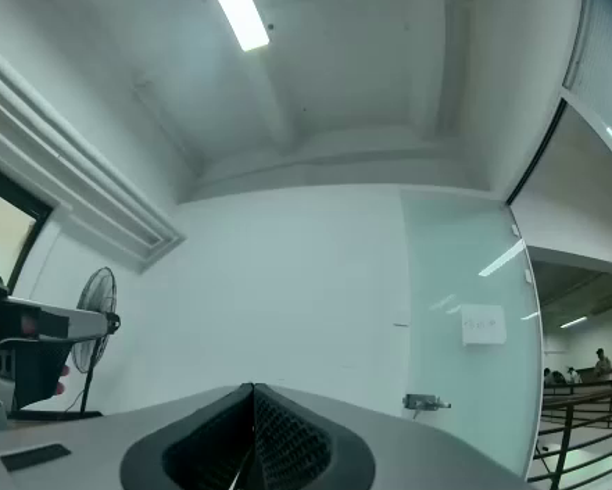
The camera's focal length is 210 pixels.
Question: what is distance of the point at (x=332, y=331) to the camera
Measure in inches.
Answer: around 47 inches

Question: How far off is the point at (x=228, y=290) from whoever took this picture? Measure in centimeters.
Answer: around 146 centimeters

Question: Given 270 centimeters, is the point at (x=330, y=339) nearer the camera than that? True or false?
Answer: true

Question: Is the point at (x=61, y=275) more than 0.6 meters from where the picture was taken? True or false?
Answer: true

